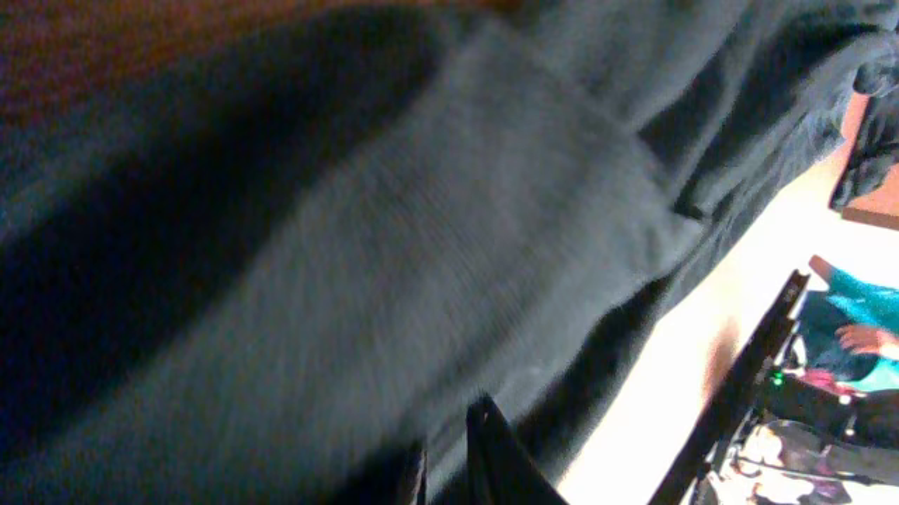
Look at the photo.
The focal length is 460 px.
the cloth seen at (217, 307) position wrt fingertips (centimetres; use signs: + is right and up and forward): (-3.6, 3.3, -1.1)
